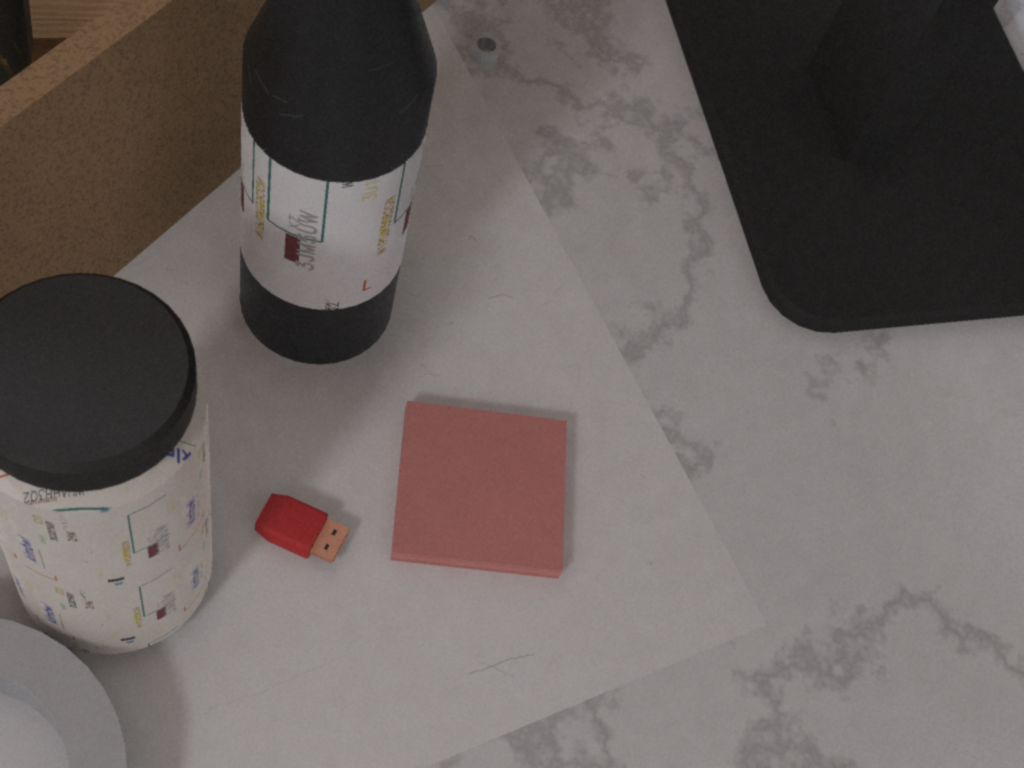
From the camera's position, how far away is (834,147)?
61.6 cm

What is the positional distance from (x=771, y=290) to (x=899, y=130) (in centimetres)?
9.8

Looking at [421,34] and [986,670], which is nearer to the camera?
[421,34]

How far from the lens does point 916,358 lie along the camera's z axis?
57.9 cm

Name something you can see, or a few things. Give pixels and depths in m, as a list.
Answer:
- plug (300, 528): 0.481 m

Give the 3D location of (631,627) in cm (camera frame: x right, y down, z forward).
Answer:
(4.3, 8.9, 49.6)

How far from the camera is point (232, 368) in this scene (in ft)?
1.700

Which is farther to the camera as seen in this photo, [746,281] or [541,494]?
[746,281]

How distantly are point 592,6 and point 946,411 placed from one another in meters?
0.250

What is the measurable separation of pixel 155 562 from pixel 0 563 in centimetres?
9.8

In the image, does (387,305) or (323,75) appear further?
(387,305)

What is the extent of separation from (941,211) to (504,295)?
0.206 meters

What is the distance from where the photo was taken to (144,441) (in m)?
0.343

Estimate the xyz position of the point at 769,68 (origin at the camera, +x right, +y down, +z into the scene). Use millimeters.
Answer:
(120, -147, 633)

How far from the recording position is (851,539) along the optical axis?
530 mm

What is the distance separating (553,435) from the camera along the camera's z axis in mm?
520

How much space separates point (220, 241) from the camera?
545mm

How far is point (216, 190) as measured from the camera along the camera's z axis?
55.6 centimetres
